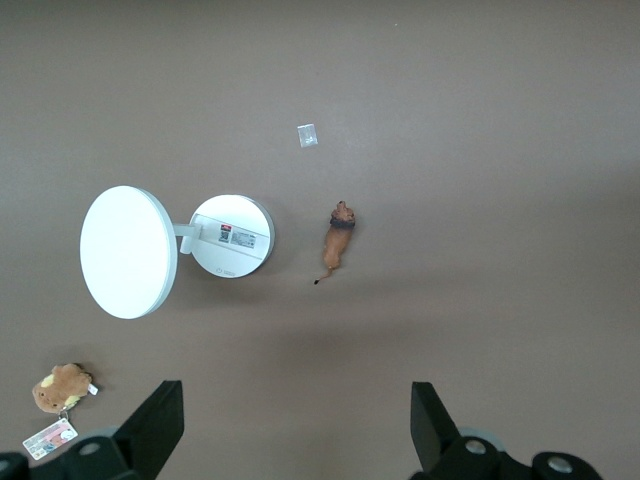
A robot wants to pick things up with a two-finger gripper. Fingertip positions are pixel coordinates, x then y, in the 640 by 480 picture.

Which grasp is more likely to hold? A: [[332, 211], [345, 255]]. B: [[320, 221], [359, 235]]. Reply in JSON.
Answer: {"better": "B", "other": "slips"}

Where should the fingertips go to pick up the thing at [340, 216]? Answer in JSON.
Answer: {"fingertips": [[320, 231], [356, 240]]}

